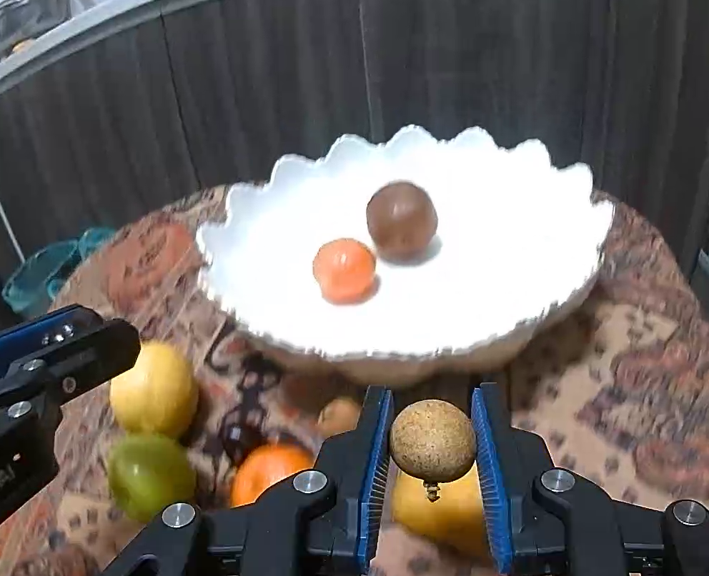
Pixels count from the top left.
**Distance of the brown round fruit at (401, 223) from the lens, in centimetres? A rough figure will do.**
31

**Given the spot at (577, 31) and the spot at (573, 237), return the one farther from the camera.**
spot at (577, 31)

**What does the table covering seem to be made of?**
Patterned fabric

**What's the depth to the yellow lemon at (154, 388), in centimetres? A rough figure will do.**
22

**What's the distance from my viewpoint to the green apple at (149, 477), in centimetres? A rough figure will do.**
18

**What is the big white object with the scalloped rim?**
It is a large, shallow bowl.

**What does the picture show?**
A robot gripper holds a round, speckled tan fruit in front of a white scalloped bowl with two round fruits in it, with more fruit lying on a patterned tablecloth.

